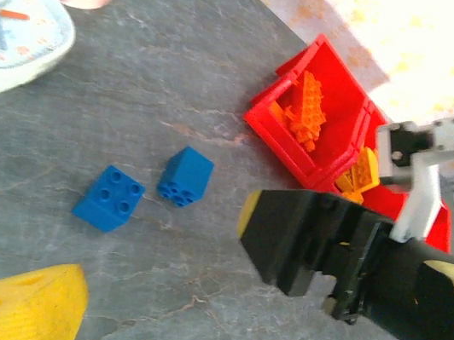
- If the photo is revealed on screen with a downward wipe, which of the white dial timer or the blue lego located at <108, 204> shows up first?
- The white dial timer.
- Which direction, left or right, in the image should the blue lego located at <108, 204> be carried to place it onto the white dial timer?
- Left.
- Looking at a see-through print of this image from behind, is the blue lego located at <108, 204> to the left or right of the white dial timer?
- Left.
